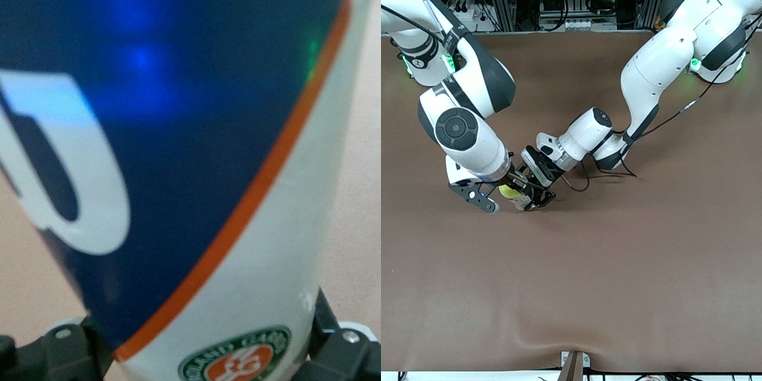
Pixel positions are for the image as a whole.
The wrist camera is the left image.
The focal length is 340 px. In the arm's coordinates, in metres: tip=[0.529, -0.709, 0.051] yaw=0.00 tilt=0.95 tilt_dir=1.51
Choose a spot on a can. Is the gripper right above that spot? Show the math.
Can: at (174, 141)
Where the gripper would land: (216, 353)
Gap right in the image ≈ -0.010 m
Gap up in the image ≈ -0.027 m (measured in the arm's xy plane; from this camera angle, the point appears above the landing spot)
Image right, in the arm's axes = (cos(yaw), sin(yaw)) = (cos(0.00), sin(0.00)) = (1.000, 0.000)
Image up, in the arm's axes = (-sin(yaw), cos(yaw)) = (0.000, 1.000)
Move = gap right * image right + gap up * image up = -0.010 * (1.000, 0.000) + (-0.027) * (0.000, 1.000) = (-0.010, -0.027) m
Goal = tip + move = (0.529, -0.709) + (-0.010, -0.027) = (0.519, -0.736) m
Length of the move = sqrt((-0.010)^2 + (-0.027)^2) = 0.029 m
Lined up (within 0.02 m)? 0.029 >= 0.02, so no
